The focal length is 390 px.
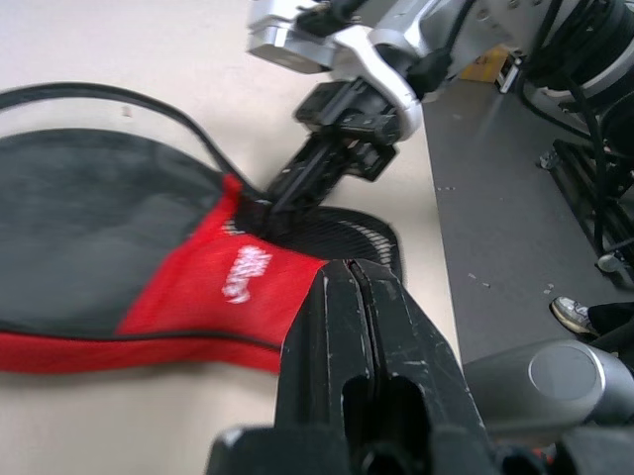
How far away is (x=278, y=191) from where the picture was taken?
0.232 meters

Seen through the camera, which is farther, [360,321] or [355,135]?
[355,135]

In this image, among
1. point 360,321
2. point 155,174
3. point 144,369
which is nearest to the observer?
point 360,321

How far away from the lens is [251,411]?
17.9cm

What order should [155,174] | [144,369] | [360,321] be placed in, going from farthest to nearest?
[155,174] → [144,369] → [360,321]

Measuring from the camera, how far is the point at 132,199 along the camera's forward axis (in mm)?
241

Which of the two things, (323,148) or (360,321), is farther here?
(323,148)

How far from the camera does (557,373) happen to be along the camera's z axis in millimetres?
342

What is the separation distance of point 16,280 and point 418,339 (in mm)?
209

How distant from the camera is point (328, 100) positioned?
223 millimetres

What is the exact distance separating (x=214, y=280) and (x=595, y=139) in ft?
0.884

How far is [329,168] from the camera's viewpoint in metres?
0.231

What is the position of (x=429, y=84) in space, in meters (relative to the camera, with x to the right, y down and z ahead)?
(0.065, -0.090, 0.230)

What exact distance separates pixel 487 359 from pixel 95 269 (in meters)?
0.366

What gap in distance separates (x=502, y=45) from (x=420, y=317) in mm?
228

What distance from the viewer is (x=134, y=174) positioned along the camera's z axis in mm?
254

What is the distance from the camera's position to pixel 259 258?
213mm

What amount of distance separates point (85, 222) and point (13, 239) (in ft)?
0.116

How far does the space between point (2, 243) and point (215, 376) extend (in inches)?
5.32

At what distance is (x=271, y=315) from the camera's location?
0.635ft

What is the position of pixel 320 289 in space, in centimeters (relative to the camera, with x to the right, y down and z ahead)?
(0.0, 1.0, 7.7)

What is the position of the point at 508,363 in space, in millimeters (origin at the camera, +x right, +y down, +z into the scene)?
(181, 121, 370)
